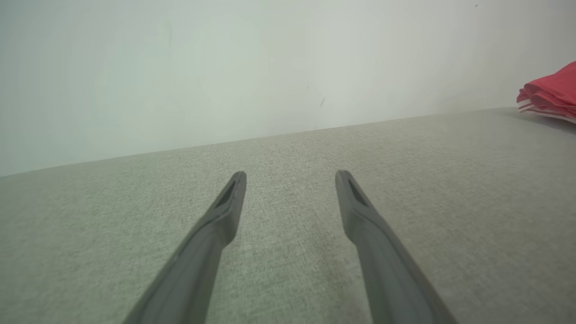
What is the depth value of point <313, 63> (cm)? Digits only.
43.8

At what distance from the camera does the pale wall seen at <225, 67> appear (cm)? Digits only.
39.1

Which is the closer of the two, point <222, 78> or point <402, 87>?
point <222, 78>

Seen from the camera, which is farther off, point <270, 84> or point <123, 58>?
point <270, 84>

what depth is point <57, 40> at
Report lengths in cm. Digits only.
30.1

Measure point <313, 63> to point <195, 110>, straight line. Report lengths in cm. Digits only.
24.9

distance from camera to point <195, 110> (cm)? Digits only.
40.9

